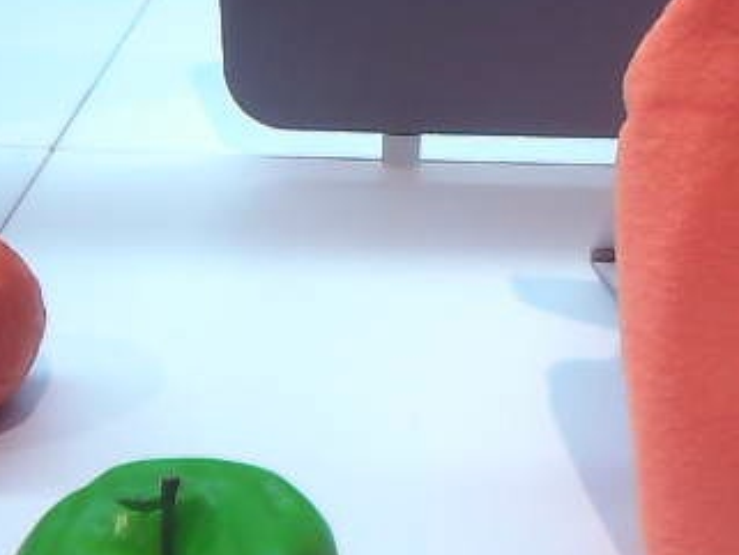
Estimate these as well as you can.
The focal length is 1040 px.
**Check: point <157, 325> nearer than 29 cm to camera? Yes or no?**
no

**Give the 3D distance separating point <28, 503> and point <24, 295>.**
7.2 cm

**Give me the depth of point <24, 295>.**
38.4 cm

